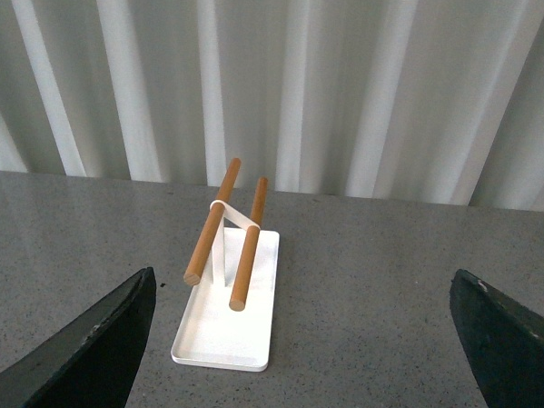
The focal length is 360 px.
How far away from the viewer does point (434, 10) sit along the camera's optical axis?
0.54 metres

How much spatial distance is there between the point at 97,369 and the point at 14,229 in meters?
0.64

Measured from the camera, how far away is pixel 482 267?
1.818 ft

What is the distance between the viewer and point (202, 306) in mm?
453

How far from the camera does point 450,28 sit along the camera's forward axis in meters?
0.57

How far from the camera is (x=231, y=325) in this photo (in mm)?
430

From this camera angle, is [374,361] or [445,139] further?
[445,139]

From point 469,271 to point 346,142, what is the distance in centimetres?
30.3

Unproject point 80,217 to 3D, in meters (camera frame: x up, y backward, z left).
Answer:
(-0.024, -0.617, 0.330)

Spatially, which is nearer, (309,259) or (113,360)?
(113,360)

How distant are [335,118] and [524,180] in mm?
378

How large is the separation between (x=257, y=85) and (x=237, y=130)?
0.09 metres

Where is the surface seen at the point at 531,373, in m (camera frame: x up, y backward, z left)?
(-0.034, -0.073, -0.053)

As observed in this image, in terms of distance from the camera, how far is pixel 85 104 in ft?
2.21

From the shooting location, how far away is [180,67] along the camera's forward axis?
631 mm

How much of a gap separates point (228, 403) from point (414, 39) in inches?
21.66

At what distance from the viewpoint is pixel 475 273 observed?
0.54 meters

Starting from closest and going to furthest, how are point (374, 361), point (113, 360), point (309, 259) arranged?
point (113, 360) < point (374, 361) < point (309, 259)

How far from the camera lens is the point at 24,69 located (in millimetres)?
648

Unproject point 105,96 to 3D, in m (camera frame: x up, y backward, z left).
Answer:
(0.200, -0.671, 0.310)

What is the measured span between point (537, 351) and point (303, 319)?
0.39m

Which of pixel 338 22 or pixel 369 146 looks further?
pixel 369 146

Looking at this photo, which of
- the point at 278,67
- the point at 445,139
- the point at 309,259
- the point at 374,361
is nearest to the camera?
the point at 374,361
